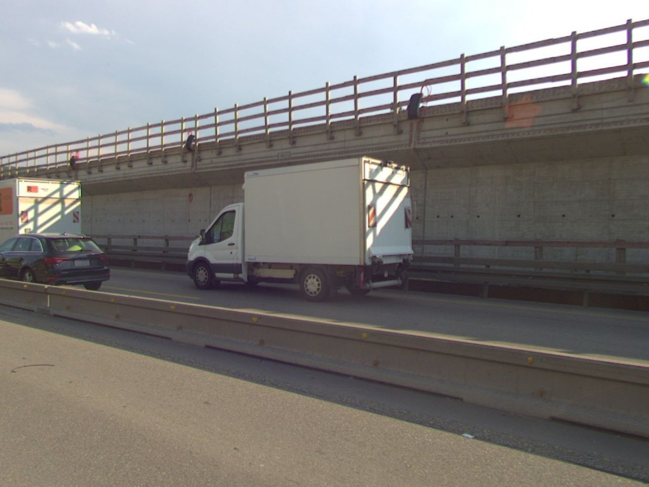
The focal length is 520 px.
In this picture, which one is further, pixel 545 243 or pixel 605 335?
pixel 545 243

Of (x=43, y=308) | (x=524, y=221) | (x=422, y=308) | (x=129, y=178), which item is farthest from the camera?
(x=129, y=178)

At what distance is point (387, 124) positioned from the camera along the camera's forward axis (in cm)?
1644

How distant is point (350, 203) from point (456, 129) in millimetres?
6139

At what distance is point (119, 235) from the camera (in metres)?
26.7

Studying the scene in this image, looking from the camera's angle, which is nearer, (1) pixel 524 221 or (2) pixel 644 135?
(2) pixel 644 135

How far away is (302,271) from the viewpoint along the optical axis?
38.8ft

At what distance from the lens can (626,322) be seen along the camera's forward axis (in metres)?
9.13

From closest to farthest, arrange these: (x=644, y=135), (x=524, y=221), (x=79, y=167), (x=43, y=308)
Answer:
(x=43, y=308) → (x=644, y=135) → (x=524, y=221) → (x=79, y=167)

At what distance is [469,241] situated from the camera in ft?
53.1

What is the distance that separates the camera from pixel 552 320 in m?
9.19

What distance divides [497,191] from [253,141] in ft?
29.3

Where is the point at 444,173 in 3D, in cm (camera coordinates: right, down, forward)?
(361, -210, 1650)

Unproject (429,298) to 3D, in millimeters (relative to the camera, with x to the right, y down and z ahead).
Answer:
(2299, 1191, 12055)

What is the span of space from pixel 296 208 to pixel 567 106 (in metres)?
7.41

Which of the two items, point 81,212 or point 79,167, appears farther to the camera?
point 79,167

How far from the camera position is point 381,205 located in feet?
33.6

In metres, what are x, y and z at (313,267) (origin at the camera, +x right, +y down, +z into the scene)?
(-0.25, 0.49, 11.08)

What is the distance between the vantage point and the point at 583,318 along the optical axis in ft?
31.8

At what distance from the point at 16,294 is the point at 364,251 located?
22.7 feet

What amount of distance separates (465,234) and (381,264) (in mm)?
6722

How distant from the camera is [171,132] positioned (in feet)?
72.9

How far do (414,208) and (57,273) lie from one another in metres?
7.81
